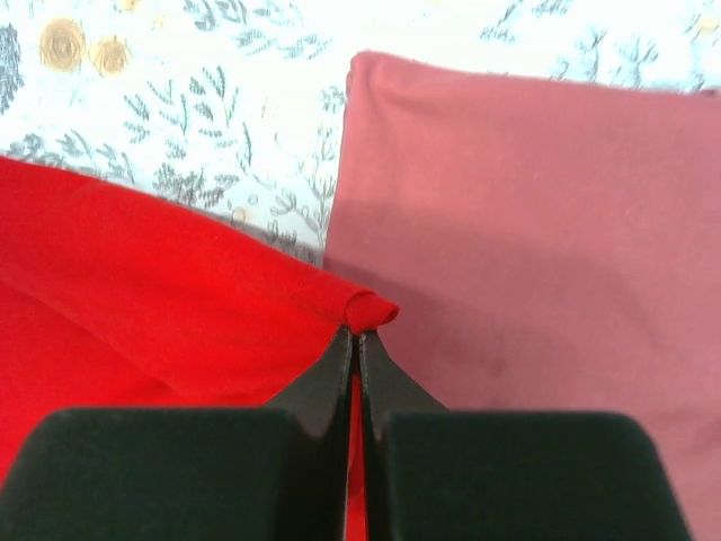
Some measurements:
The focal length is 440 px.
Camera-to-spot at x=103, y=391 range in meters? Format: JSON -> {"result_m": 0.260}
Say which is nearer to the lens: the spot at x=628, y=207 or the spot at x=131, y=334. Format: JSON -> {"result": "spot at x=628, y=207"}
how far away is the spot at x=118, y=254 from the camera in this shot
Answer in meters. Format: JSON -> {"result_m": 0.223}
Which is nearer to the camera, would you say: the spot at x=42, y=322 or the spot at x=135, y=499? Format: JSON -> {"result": "spot at x=135, y=499"}
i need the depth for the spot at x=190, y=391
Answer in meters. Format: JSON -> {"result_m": 0.232}
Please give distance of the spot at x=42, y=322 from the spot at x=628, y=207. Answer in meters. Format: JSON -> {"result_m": 0.337}
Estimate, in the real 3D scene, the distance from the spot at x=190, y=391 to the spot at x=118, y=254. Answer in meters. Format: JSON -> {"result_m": 0.080}
